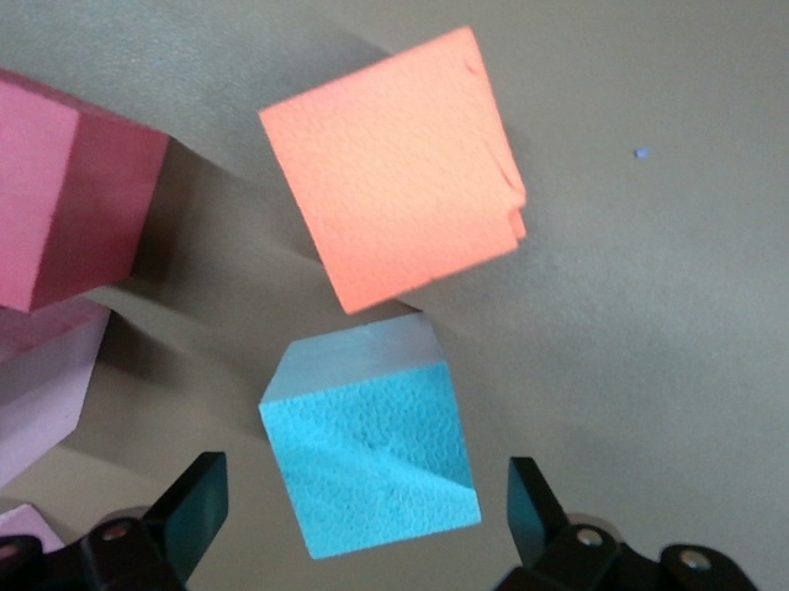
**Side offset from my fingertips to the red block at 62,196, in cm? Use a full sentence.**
Laterally, the red block at 62,196 lies away from the gripper tips by 8.2 cm left.

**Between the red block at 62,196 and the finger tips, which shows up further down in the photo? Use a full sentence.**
In the photo, the finger tips appear further down.

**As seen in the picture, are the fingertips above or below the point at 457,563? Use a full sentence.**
In the picture, the fingertips are above the point at 457,563.

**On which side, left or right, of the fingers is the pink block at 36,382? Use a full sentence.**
In this image, the pink block at 36,382 sits on the gripper's left.

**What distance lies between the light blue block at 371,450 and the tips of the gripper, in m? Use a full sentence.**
The gap from the gripper tips to the light blue block at 371,450 is around 0.024 m.

